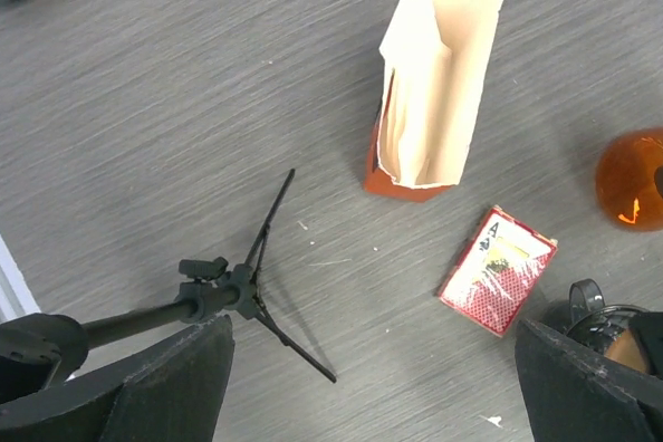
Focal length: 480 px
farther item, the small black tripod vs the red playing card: the red playing card
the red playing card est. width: 7 centimetres
